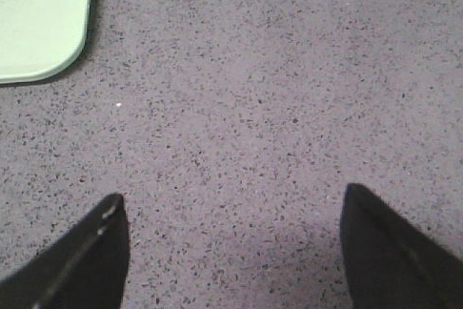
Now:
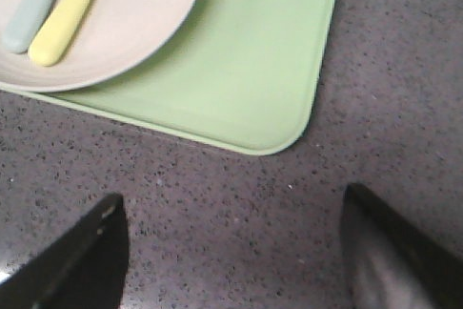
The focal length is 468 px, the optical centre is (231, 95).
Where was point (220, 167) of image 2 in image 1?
[14, 102]
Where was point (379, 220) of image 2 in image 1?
on the gripper
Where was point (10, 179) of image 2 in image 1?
out of view
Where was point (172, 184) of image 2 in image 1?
out of view
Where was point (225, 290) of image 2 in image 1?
[29, 197]
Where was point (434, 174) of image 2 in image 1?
[206, 51]
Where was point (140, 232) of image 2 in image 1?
out of view
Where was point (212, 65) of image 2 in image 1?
out of view
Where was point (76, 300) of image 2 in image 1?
on the gripper
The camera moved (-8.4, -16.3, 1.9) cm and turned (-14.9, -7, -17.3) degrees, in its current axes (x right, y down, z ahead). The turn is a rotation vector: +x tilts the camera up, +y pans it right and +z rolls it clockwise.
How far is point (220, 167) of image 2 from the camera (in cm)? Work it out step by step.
Match in image 1: (14, 102)
Lens distortion: small
Without the rotation = (14, 102) rotated by (14.9, 7, 17.3) degrees = (97, -75)
Parallax in y = -75 - 167 = -242 px
Pixels from centre = -75 - 95 = -170 px
Depth = (focal length * move down - pixels from centre * move ahead) / parallax = (468 * (-16.3) - (-170) * 1.9) / (-242) = (-7628.4 - (-323)) / (-242) = -7305.4 / (-242) = 30.2 cm
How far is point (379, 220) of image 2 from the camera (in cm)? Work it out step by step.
Match in image 1: it moves with the camera, so can't triangulate
Depth ≈ 9.3 cm
